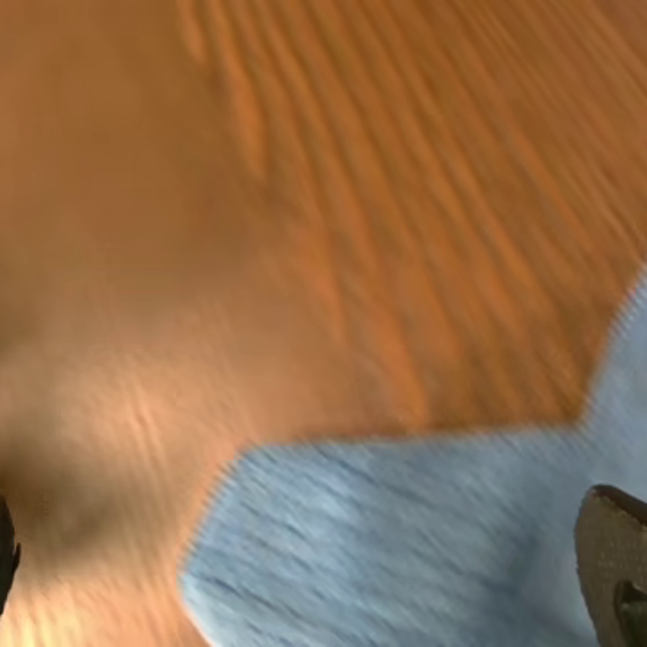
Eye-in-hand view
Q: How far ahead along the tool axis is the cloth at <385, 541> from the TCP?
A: 7cm
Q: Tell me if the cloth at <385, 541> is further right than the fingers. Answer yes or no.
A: yes
